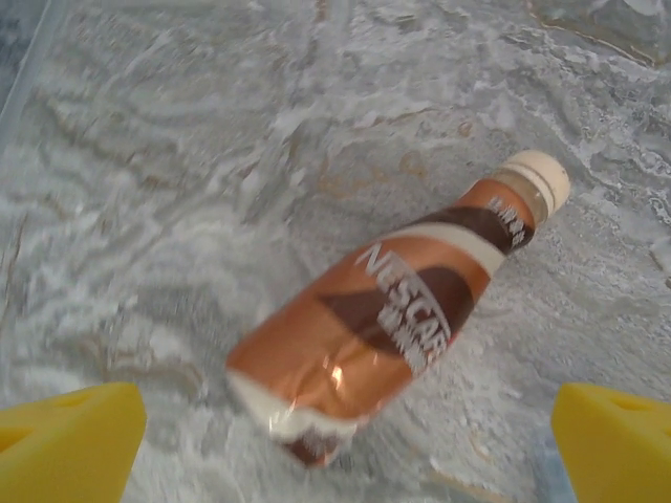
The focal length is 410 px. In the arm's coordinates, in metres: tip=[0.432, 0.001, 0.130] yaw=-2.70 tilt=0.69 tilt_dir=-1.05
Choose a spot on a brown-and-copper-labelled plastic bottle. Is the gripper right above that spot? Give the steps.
Brown-and-copper-labelled plastic bottle: pixel (341, 350)
Spot straight below the gripper: (356, 388)
Offset right in the image ≈ -0.005 m
Offset up in the image ≈ 0.013 m
Image right, in the arm's axes = (cos(yaw), sin(yaw)) = (cos(-2.70), sin(-2.70)) = (-0.904, -0.427)
Image up, in the arm's axes = (-sin(yaw), cos(yaw)) = (0.427, -0.904)
Move = offset right × image right + offset up × image up = -0.005 × (-0.904, -0.427) + 0.013 × (0.427, -0.904) = (0.010, -0.010) m
Goal = tip + move = (0.432, 0.001) + (0.010, -0.010) = (0.442, -0.009) m
Distance to move = √(0.010² + (-0.010)²) = 0.014 m
Lined up (within 0.02 m)? 0.014 < 0.02, so yes
